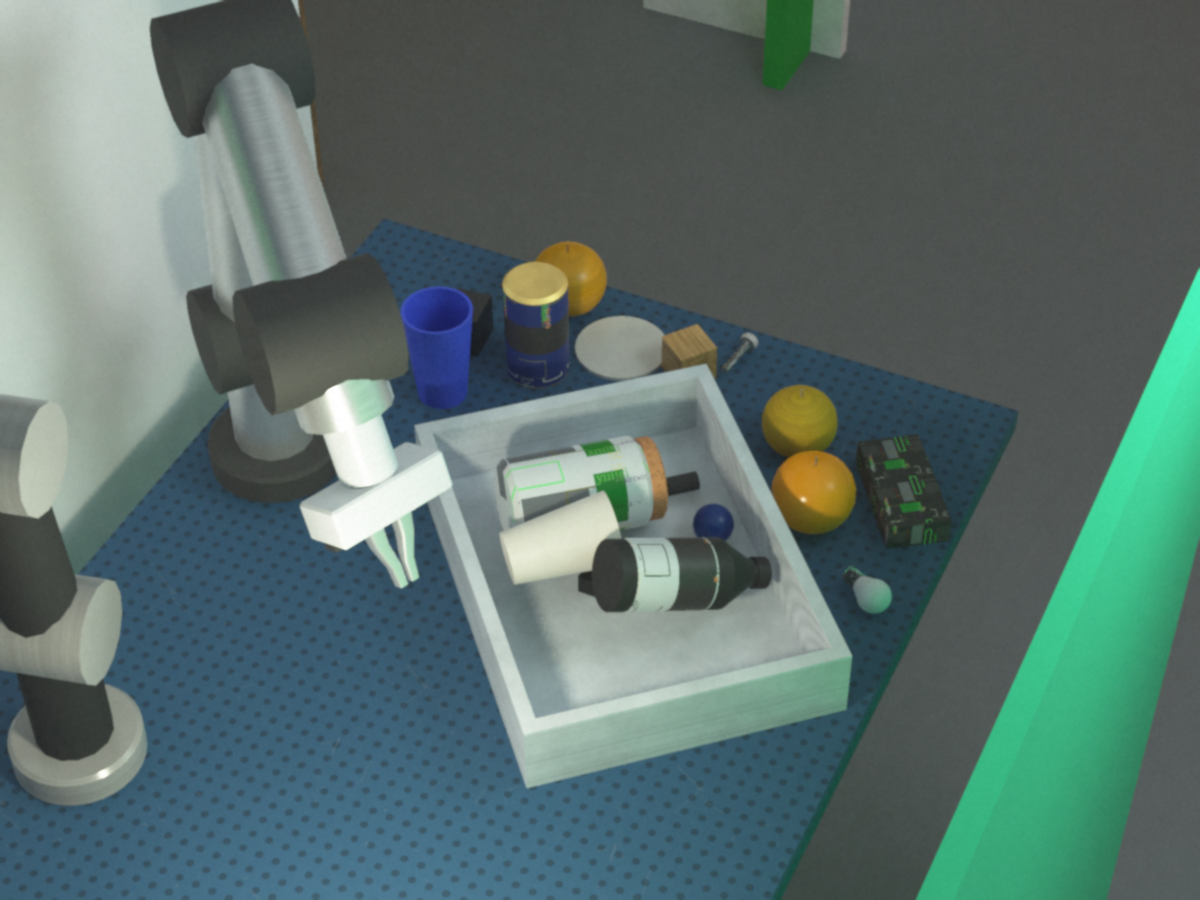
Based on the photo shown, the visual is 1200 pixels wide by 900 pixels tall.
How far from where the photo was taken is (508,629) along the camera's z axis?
214.9cm

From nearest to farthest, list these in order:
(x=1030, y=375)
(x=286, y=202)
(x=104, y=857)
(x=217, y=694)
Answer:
(x=286, y=202) < (x=104, y=857) < (x=217, y=694) < (x=1030, y=375)

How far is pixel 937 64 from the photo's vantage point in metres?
4.275

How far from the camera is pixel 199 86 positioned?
1.880m

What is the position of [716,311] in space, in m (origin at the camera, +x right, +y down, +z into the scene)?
(0.191, -0.228, 3.781)

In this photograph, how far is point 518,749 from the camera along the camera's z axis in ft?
6.625

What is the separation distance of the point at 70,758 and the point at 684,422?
2.308ft

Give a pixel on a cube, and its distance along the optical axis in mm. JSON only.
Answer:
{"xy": [688, 350], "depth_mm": 2366}

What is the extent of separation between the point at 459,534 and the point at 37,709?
1.366 ft

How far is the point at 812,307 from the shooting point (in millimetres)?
3786

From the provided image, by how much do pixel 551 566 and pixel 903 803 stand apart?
111.9cm

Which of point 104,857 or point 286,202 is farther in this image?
point 104,857

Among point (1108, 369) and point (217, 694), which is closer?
point (217, 694)

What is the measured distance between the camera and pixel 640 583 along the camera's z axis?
2053 millimetres

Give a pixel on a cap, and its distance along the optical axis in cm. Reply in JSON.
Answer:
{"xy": [683, 483], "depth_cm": 226.2}

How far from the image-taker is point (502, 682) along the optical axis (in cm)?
202.8

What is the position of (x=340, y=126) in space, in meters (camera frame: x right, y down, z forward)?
(-0.468, -0.583, 4.150)

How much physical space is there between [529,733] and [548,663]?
157 millimetres

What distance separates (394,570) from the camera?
1.902 m
